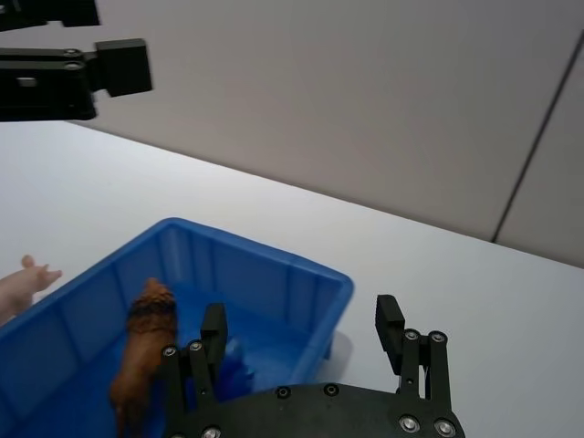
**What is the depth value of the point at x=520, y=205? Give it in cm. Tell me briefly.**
Close to 41.9 cm.

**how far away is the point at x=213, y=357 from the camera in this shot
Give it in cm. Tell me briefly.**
14.7 cm or so.

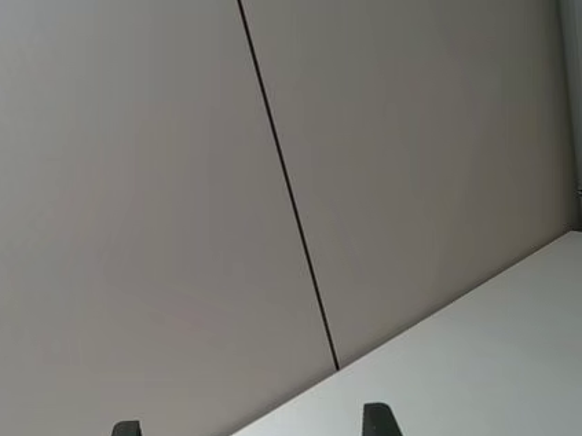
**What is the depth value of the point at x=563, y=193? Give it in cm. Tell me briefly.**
Close to 80.0 cm.

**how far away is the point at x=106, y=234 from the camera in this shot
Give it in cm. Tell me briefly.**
45.5 cm or so.

